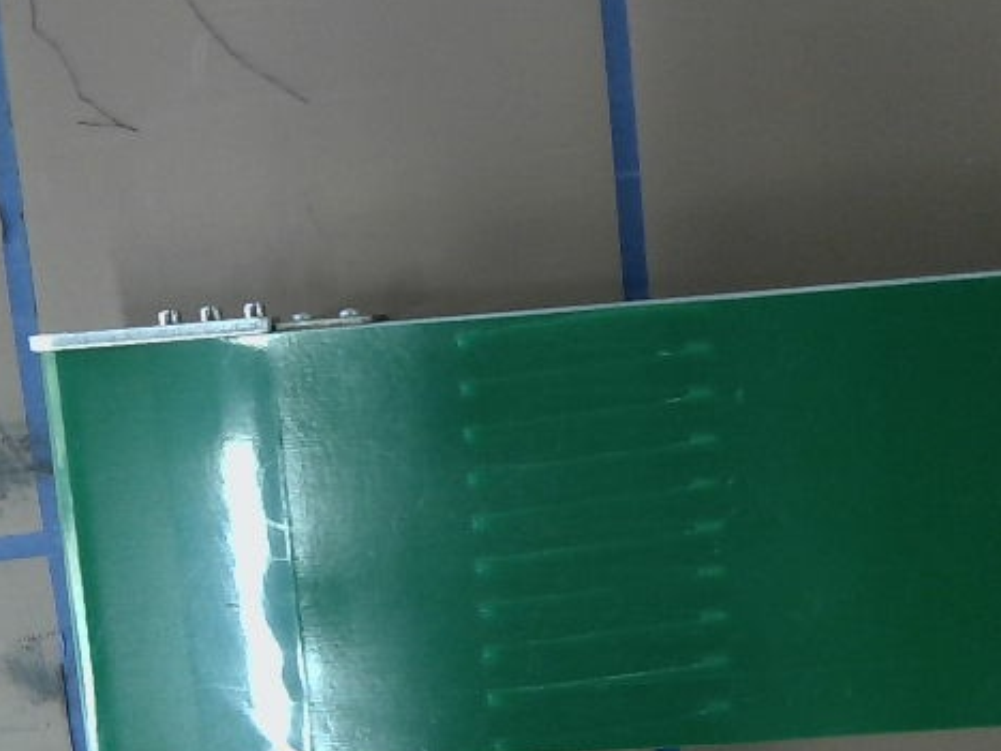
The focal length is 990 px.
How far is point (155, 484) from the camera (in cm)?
33.0
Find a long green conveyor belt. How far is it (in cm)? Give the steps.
Position in the image: (771, 516)
Opposite edges: (567, 311), (599, 748)
Size in pixels = √((599 - 567)² + (748 - 311)²) = 438 px
Actual size ≈ 14.7 cm
Depth = focal length × actual size / size in pixels = 990 × 14.7 / 438 = 33.2 cm
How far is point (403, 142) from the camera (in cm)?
38.3
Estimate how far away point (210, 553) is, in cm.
33.2
